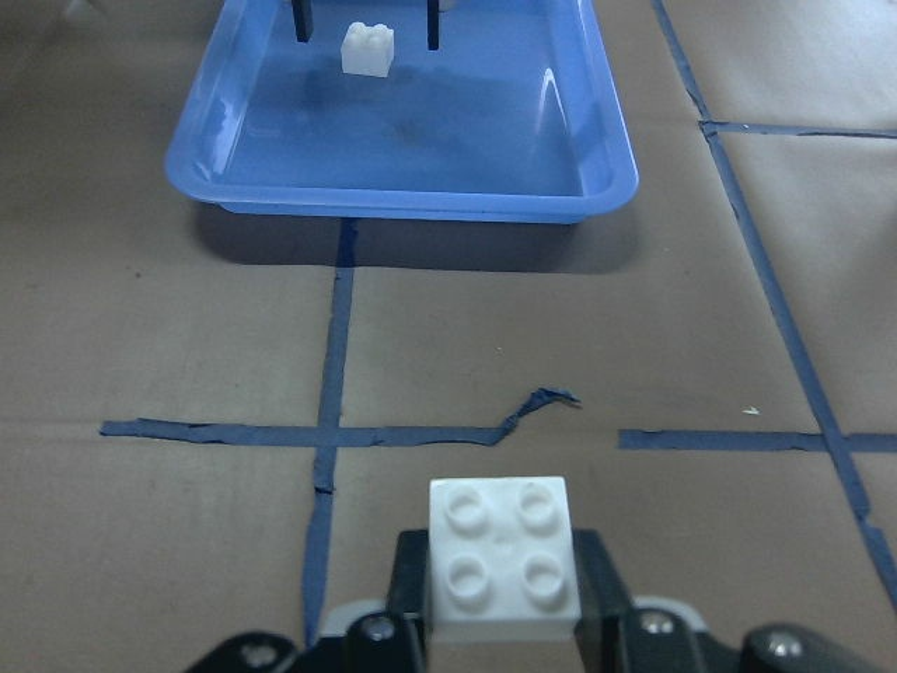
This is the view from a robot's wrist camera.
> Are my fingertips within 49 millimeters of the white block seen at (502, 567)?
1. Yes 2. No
1
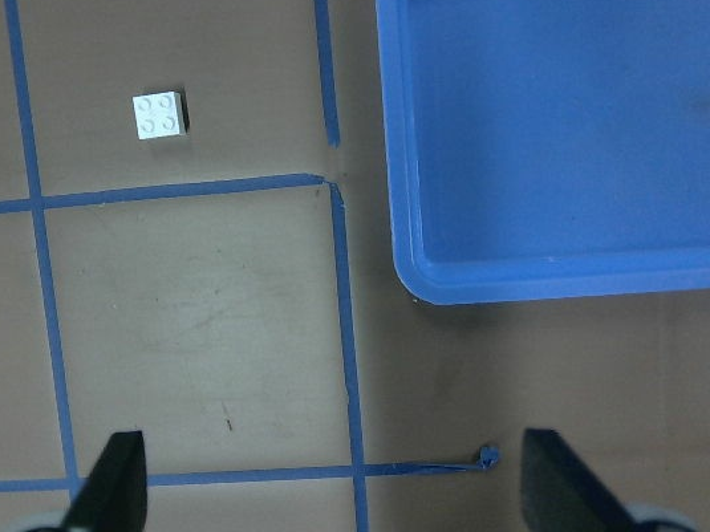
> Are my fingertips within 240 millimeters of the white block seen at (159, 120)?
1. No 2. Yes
1
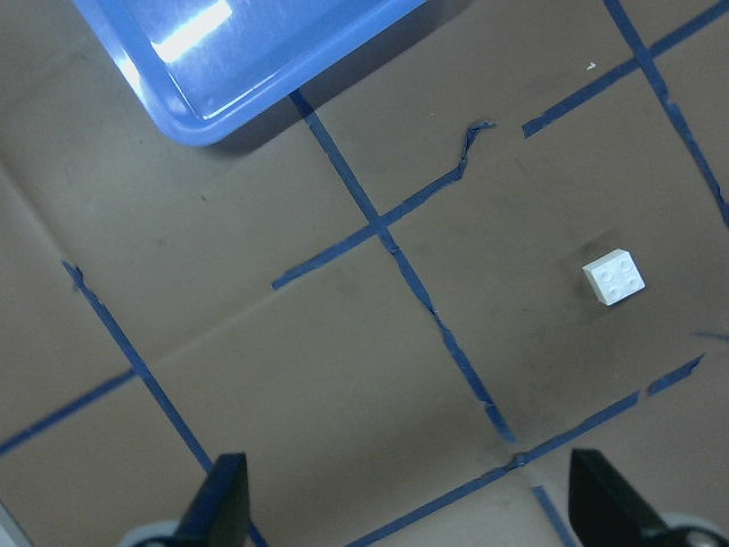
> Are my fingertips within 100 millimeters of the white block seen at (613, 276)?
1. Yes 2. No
2
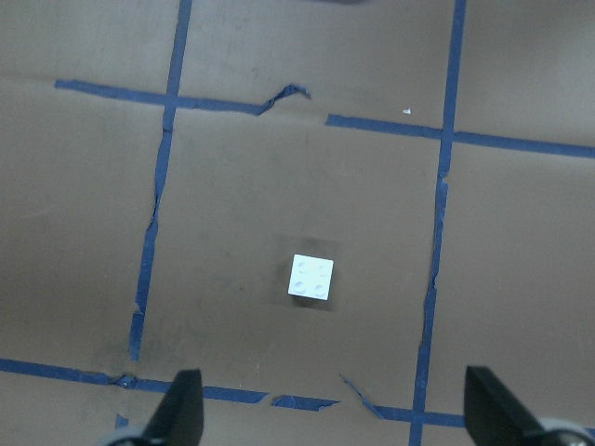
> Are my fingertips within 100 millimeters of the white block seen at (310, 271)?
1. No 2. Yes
1
